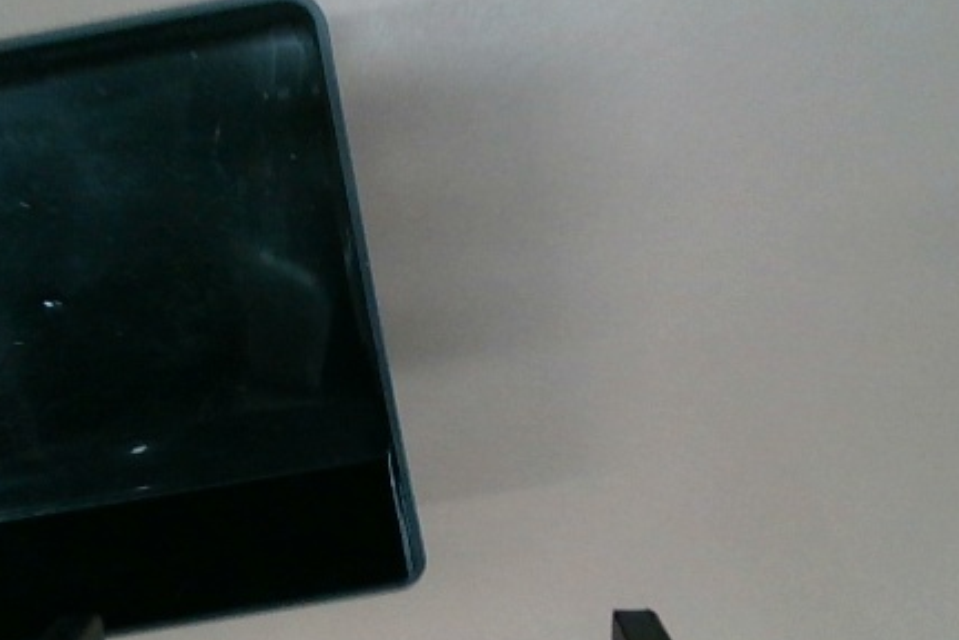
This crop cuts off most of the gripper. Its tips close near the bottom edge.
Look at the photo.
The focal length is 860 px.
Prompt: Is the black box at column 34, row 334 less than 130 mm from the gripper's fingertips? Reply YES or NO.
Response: NO.

